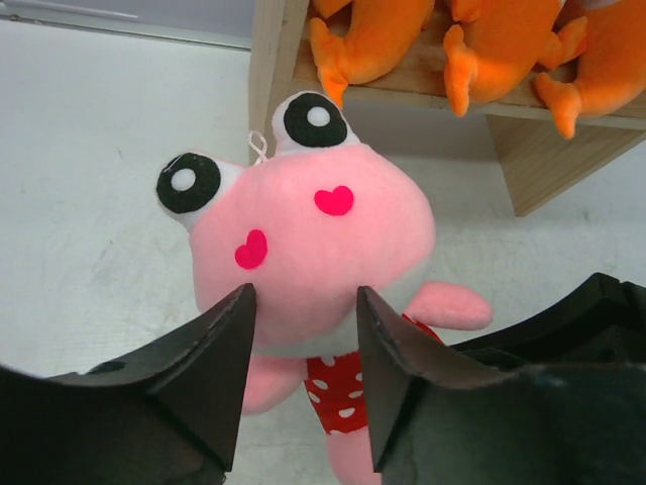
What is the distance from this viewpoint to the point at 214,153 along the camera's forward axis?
1.653ft

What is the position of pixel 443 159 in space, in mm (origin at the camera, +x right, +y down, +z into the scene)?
(182, -130, 589)

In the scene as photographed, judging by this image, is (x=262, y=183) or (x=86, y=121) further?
(x=86, y=121)

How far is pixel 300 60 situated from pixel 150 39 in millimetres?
371

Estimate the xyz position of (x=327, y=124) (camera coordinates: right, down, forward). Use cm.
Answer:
(0.3, -5.4, 17.4)

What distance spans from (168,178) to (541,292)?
1.733 ft

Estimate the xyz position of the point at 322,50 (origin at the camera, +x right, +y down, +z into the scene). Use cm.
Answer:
(0.1, -13.9, 27.9)

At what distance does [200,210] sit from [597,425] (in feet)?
0.532

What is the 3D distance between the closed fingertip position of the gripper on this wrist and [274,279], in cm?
1.6

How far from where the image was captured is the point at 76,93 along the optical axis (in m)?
0.490

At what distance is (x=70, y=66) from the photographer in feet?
1.649

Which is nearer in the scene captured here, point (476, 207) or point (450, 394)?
point (450, 394)

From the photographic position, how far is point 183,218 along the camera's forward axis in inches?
6.84

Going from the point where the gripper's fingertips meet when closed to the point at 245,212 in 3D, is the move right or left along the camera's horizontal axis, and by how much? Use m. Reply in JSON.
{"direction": "left", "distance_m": 0.026}

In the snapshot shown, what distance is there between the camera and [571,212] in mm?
609

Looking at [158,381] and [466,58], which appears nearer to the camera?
[158,381]

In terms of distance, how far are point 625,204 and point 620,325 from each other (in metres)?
0.617

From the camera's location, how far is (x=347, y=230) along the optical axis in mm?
158

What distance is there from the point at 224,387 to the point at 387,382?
0.044 metres

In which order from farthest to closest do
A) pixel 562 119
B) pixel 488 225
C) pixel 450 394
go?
pixel 488 225 > pixel 562 119 > pixel 450 394

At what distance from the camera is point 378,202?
0.536 ft

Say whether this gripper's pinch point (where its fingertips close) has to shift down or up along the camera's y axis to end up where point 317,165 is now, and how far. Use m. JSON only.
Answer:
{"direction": "up", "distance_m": 0.051}

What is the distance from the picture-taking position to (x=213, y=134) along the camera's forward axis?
51.3 cm

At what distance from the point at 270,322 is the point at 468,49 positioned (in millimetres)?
248

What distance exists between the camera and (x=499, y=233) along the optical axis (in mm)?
561

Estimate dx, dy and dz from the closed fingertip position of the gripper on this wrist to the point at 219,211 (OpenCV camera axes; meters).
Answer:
(-0.038, -0.032, 0.020)

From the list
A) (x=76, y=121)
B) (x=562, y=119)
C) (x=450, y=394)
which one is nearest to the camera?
(x=450, y=394)
